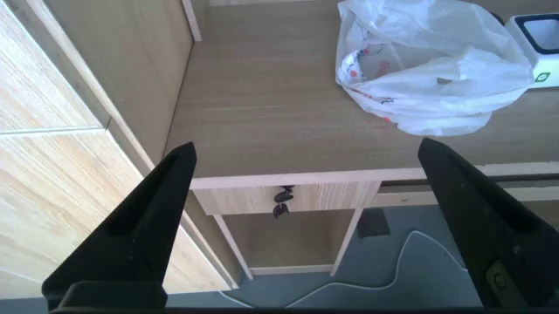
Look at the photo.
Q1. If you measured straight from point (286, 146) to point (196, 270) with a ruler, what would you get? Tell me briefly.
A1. Estimated: 47.2 centimeters.

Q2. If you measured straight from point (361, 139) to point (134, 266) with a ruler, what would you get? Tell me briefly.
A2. Estimated: 37.8 centimeters.

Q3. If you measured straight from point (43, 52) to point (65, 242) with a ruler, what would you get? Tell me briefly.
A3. Estimated: 43.3 centimeters.

